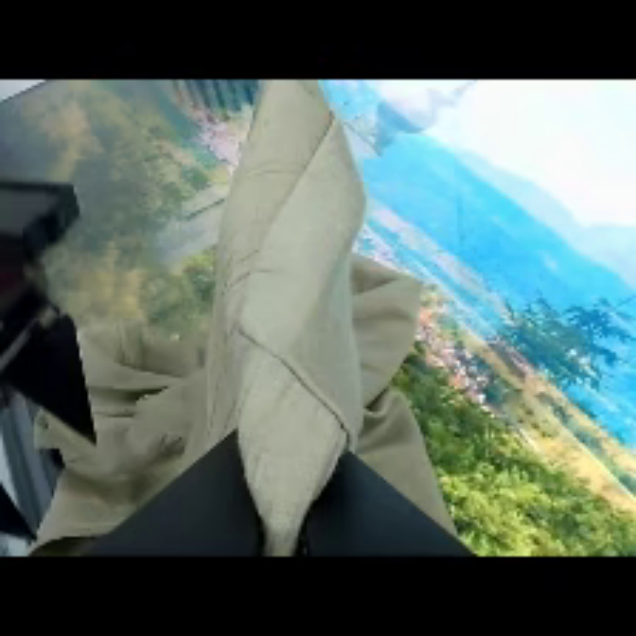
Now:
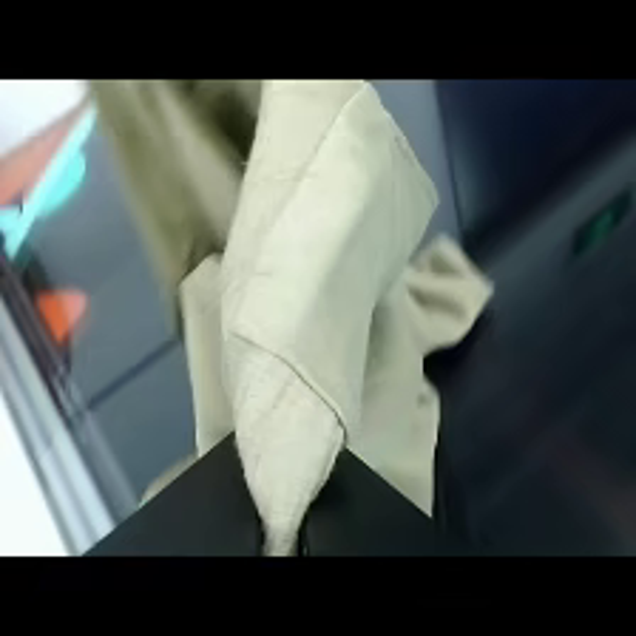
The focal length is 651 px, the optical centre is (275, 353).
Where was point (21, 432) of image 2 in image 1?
out of view
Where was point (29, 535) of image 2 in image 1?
out of view
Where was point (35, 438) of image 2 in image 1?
out of view
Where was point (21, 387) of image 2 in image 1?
out of view
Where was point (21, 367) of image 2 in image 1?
out of view
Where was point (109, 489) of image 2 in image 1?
[16, 447]
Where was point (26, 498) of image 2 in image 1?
out of view
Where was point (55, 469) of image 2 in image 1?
out of view
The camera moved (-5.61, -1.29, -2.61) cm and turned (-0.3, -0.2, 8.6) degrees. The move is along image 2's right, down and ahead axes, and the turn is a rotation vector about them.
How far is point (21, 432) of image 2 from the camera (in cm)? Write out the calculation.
Match in image 1: out of view, so can't triangulate
Estimated depth ≈ 66.5 cm
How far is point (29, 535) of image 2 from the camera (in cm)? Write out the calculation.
Match in image 1: out of view, so can't triangulate
Estimated depth ≈ 58.3 cm
